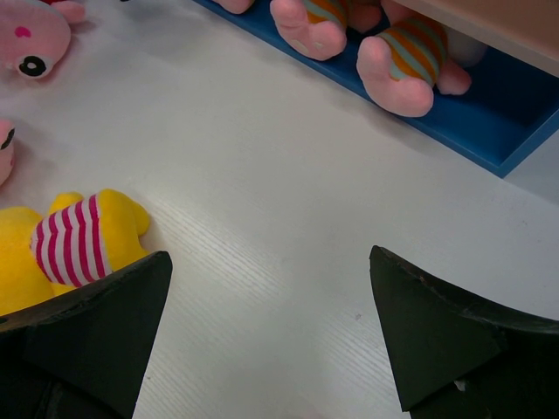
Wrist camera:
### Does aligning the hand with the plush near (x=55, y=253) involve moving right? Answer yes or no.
No.

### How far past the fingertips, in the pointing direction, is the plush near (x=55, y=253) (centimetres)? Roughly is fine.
8 cm.

